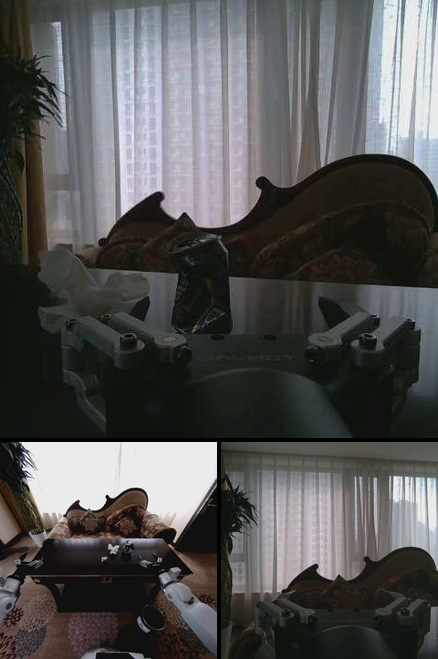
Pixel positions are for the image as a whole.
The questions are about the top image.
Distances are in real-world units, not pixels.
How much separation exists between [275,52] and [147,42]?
85.8 cm

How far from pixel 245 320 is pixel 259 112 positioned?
2067 millimetres

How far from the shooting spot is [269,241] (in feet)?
5.311

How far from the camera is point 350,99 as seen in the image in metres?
2.172

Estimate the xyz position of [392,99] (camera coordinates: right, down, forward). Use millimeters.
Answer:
(1031, -711, 2124)

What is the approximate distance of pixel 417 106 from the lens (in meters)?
2.095

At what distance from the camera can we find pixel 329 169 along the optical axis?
166.4cm

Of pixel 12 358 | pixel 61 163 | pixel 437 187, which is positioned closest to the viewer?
pixel 12 358

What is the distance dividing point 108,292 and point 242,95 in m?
2.114

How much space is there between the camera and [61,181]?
8.565 ft

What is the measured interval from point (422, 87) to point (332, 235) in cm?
128.8

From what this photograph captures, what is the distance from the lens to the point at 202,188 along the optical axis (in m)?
2.399

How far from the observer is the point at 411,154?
2.124m

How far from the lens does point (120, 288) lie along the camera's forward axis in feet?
1.246

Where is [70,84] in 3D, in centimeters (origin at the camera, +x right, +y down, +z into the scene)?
(-105.2, -95.4, 251.4)

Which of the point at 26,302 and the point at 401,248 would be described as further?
the point at 401,248

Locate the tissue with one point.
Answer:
[76,286]

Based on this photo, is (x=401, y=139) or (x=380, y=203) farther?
(x=401, y=139)

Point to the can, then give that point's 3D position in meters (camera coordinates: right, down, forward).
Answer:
[200, 283], at (-0.018, 0.060, 0.334)
